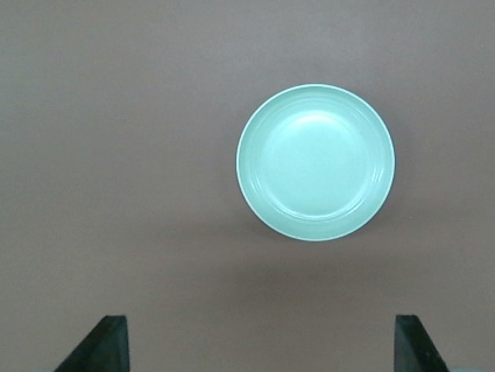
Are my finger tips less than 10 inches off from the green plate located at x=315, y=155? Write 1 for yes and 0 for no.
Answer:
0
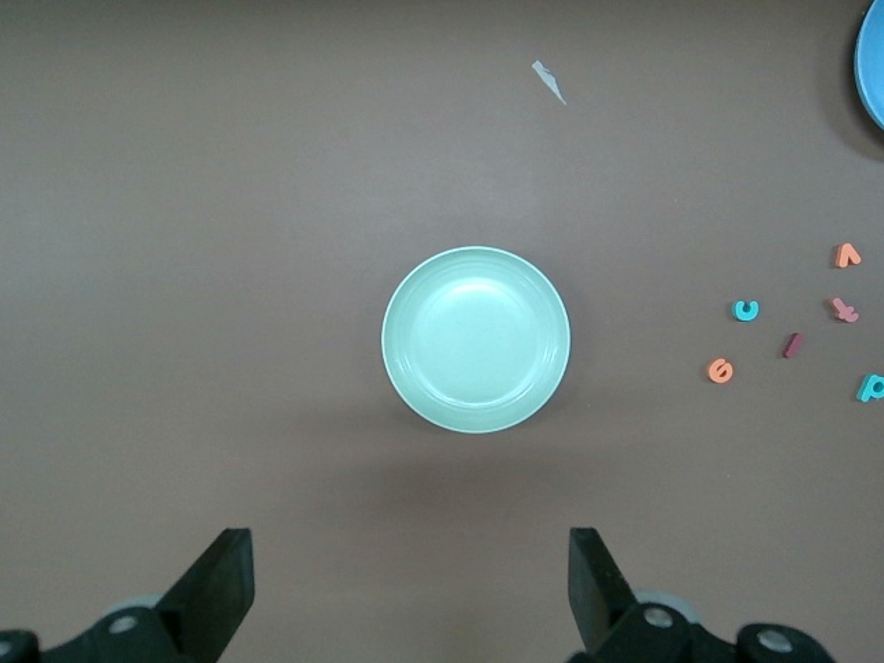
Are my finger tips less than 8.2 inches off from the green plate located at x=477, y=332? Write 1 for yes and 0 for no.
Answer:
0
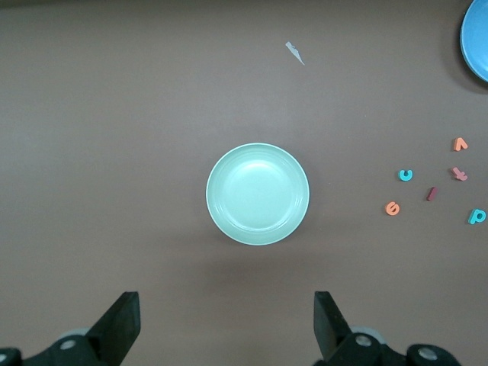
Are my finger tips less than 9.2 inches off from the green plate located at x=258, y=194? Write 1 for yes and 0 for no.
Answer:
0
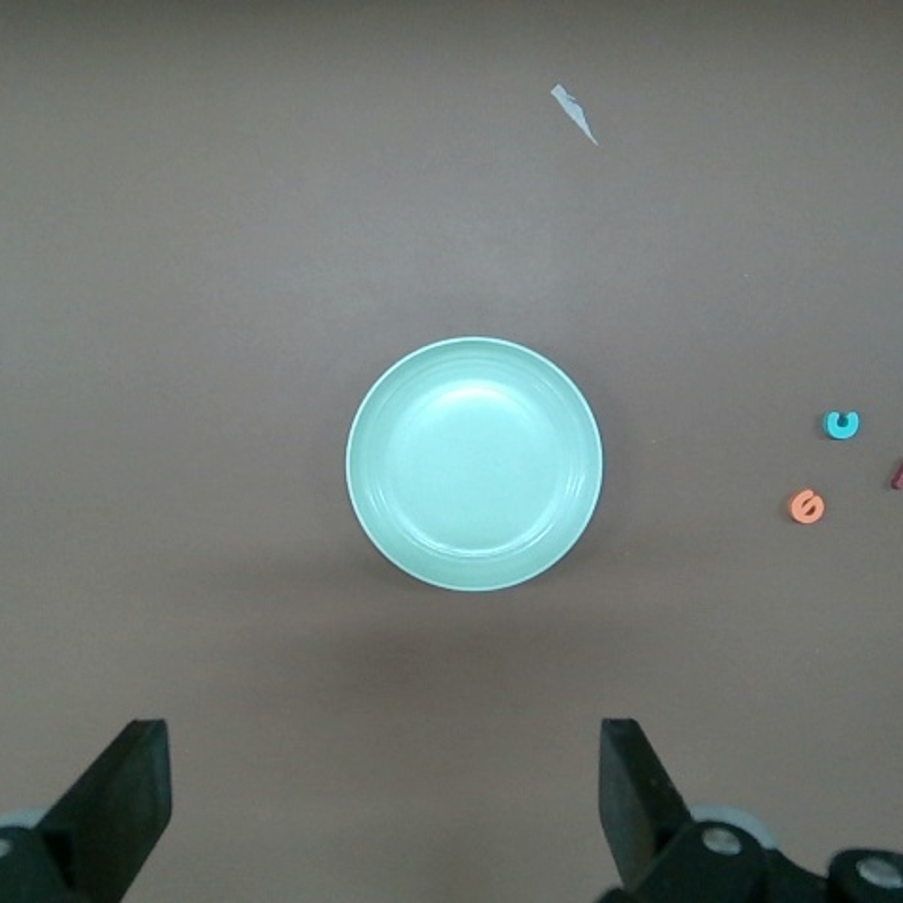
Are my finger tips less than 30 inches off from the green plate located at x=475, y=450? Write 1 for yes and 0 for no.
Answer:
1
